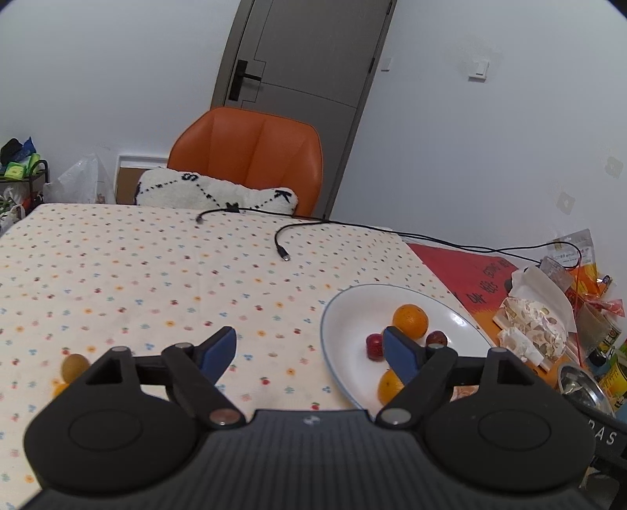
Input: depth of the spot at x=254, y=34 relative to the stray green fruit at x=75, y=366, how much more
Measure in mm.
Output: 1037 mm
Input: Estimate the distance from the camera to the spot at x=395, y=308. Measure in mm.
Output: 326 mm
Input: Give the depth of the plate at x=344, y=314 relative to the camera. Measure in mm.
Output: 286 mm
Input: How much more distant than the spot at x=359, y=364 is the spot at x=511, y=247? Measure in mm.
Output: 510 mm
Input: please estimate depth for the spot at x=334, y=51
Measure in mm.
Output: 1366 mm
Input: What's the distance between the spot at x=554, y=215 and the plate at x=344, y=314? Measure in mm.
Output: 780 mm
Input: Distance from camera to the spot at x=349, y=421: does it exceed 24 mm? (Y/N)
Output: Y
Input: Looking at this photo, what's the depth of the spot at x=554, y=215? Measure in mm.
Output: 624 mm
